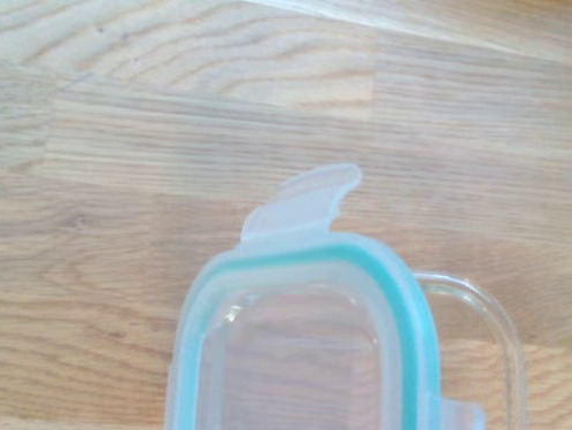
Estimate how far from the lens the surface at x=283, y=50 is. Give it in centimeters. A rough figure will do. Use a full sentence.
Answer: The estimated depth of the surface at x=283, y=50 from the camera is 34cm.
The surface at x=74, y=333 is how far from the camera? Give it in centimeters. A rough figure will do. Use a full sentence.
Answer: The surface at x=74, y=333 appears at a camera distance of 29cm.
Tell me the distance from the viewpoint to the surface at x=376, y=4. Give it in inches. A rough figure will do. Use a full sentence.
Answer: In camera coordinates, the surface at x=376, y=4 has a depth of 14in.
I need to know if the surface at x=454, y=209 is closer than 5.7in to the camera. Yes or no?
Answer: No.
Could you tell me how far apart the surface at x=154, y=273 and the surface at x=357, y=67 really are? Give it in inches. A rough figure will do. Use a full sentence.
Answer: The distance from the surface at x=154, y=273 to the surface at x=357, y=67 is 6in.
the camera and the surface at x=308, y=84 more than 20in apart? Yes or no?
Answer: No.
